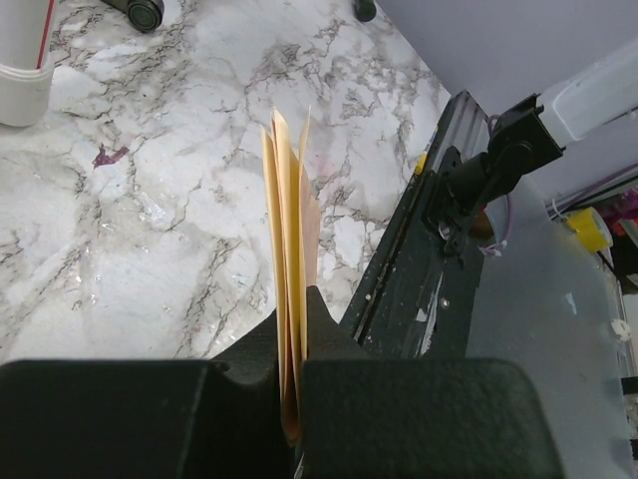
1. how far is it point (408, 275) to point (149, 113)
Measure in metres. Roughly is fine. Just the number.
0.28
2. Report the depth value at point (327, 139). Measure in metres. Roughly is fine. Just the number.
0.42
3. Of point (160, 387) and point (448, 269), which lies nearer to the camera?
point (160, 387)
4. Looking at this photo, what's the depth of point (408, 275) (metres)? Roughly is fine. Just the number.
0.41
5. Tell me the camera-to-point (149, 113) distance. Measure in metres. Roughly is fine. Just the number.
0.29
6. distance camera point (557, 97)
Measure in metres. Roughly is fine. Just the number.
0.40
